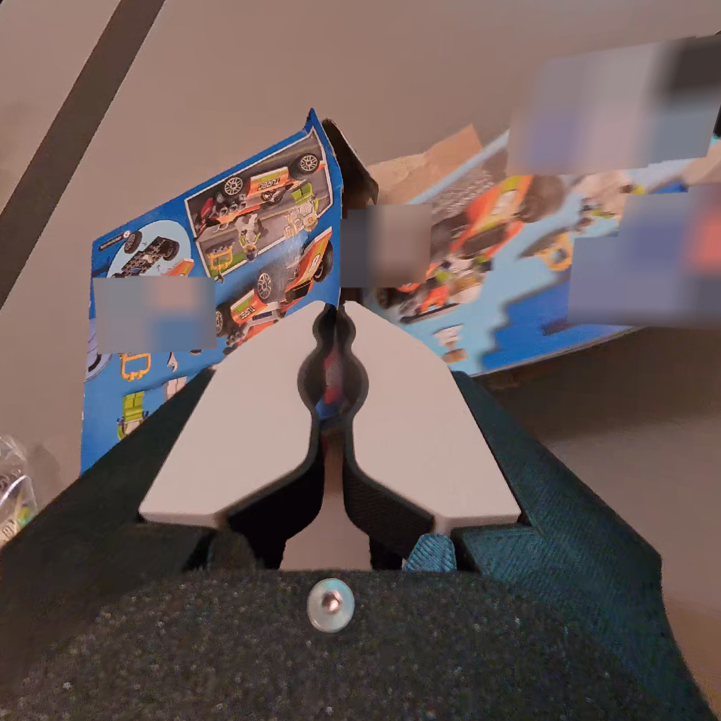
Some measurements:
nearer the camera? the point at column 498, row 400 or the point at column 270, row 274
The point at column 270, row 274

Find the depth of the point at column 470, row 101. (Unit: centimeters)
About 25.0 centimetres

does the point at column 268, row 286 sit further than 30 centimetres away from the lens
No

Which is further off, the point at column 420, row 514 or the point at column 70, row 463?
The point at column 70, row 463

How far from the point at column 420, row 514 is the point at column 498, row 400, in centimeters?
About 15.7 centimetres

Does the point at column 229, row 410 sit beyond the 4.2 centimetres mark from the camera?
Yes

